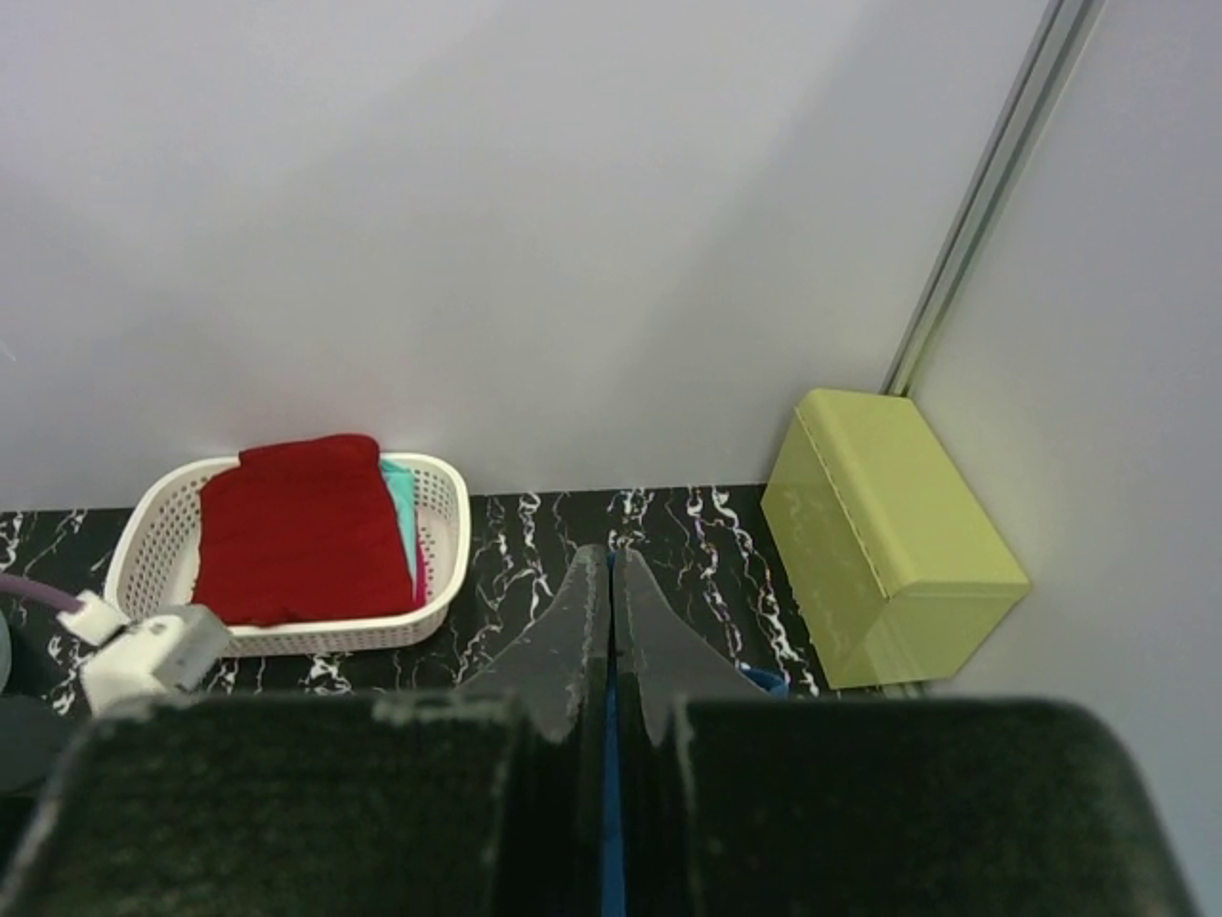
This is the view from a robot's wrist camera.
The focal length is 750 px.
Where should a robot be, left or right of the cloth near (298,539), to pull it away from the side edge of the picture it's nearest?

right

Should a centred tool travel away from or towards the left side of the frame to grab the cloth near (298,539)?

towards

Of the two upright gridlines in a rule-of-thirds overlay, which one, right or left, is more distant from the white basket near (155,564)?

right

